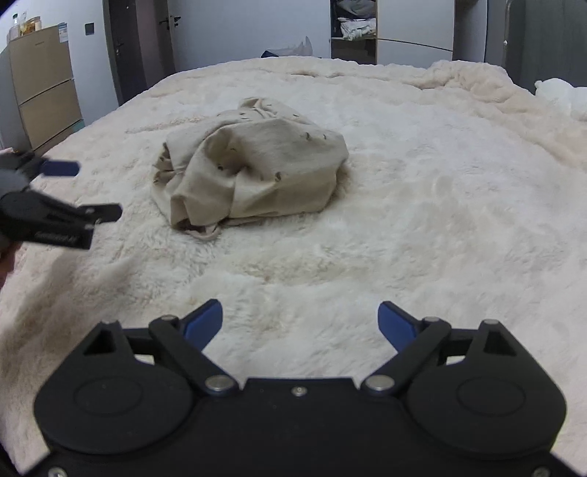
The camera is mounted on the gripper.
The depth of the door at (x=121, y=47) is 1845 millimeters.
The distance between the lens and point (x=390, y=200) is 313 millimeters.
The blanket at (x=440, y=205) lies at roughly 295 millimeters from the camera.
Between point (x=413, y=351) and point (x=477, y=214), the greater distance from the camera belongs to point (x=477, y=214).
Along the optical axis, point (x=245, y=44) is offset behind point (x=203, y=458) by 2087 millimeters.
